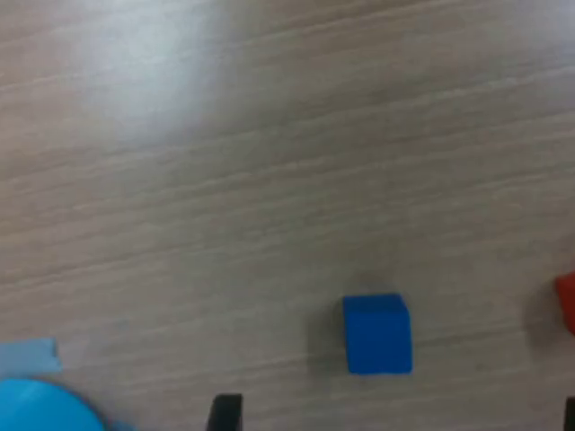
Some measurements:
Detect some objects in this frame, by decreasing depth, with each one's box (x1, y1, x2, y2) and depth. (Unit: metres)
light blue tape: [0, 339, 62, 377], 0.251 m
blue round object: [0, 379, 105, 431], 0.250 m
red cube: [555, 273, 575, 335], 0.232 m
blue cube: [343, 294, 412, 374], 0.217 m

